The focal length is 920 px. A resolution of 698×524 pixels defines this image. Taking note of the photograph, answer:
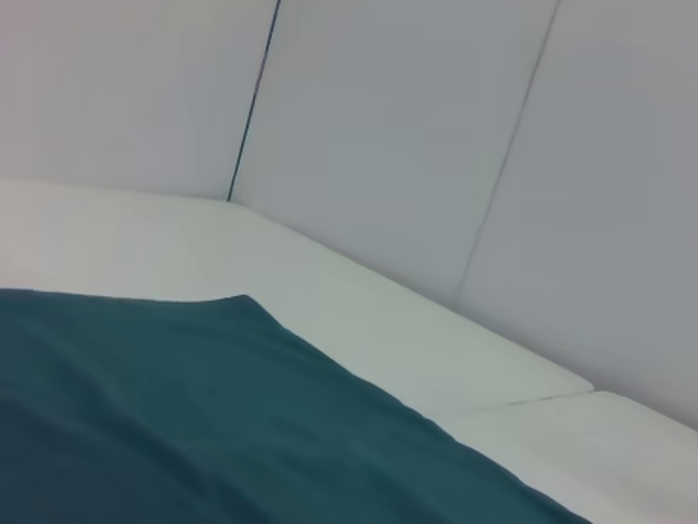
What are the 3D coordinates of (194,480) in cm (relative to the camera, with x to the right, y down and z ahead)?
(-8.2, 11.7, 48.7)

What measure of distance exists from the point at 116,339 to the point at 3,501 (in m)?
0.237

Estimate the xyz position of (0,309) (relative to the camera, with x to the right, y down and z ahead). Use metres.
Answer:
(-0.244, 0.033, 0.643)

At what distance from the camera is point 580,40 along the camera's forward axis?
0.985m

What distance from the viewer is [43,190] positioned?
101.6 cm

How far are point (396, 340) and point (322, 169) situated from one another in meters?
0.385

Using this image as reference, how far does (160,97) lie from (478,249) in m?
0.434

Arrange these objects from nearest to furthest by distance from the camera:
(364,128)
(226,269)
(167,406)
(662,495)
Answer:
1. (167,406)
2. (662,495)
3. (226,269)
4. (364,128)

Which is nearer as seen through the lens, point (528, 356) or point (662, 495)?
point (662, 495)

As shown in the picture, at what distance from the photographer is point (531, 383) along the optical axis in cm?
86.6

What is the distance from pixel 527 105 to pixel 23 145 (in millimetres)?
555

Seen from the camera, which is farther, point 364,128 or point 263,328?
point 364,128

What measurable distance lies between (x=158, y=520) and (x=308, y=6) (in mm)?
897

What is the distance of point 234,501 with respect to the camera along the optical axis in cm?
47.7

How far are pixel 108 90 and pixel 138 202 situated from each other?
0.134 meters

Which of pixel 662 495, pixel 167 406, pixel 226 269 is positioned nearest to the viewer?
pixel 167 406

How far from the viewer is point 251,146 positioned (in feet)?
4.177

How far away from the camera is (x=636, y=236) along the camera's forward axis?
3.088ft

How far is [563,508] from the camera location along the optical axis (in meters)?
0.587

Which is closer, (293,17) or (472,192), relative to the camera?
(472,192)

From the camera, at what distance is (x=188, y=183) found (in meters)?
1.225

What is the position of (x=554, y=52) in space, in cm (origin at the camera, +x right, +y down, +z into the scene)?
(21.7, -22.1, 100.4)

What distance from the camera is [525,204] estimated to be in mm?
1019
